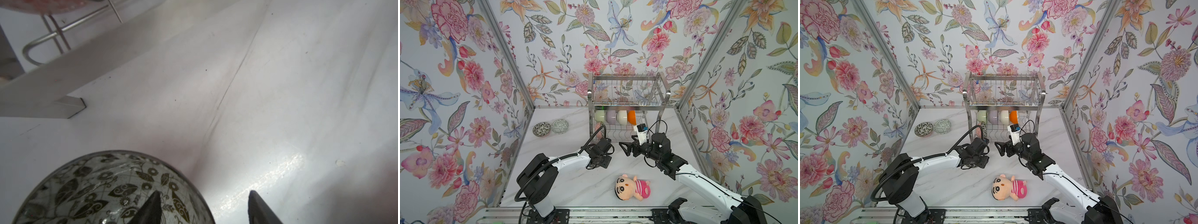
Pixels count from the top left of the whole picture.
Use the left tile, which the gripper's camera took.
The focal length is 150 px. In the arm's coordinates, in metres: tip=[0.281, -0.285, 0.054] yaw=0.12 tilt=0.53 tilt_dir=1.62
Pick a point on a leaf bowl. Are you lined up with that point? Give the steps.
Leaf bowl: pixel (88, 204)
Spot straight below the gripper: (201, 176)
Gap right in the image ≈ -0.088 m
Gap up in the image ≈ -0.012 m
Image right, in the arm's axes = (cos(yaw), sin(yaw)) = (cos(0.12), sin(0.12)) = (0.993, 0.120)
Image up, in the arm's axes = (-sin(yaw), cos(yaw)) = (-0.120, 0.993)
Move = gap right · image right + gap up · image up = -0.088 · (0.993, 0.120) + (-0.012) · (-0.120, 0.993) = (-0.086, -0.022) m
Target = tip + move = (0.281, -0.285) + (-0.086, -0.022) = (0.195, -0.307) m
Distance to move = √((-0.086)² + (-0.022)²) = 0.089 m
Lined up (within 0.02 m)? 0.089 ≥ 0.02, so no
